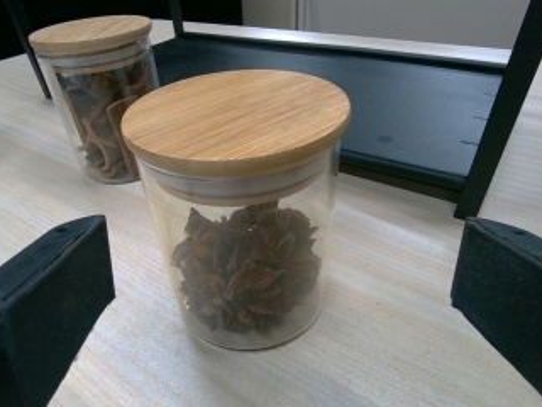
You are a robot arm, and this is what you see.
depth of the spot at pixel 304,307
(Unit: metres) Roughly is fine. About 0.14 metres
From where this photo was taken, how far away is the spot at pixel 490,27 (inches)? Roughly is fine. About 55 inches
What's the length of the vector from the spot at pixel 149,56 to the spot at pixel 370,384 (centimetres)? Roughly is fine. About 20 centimetres
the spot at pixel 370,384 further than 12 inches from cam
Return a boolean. False
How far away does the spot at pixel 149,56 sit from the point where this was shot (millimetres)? About 215 millimetres
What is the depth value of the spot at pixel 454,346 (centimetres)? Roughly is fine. About 14 centimetres
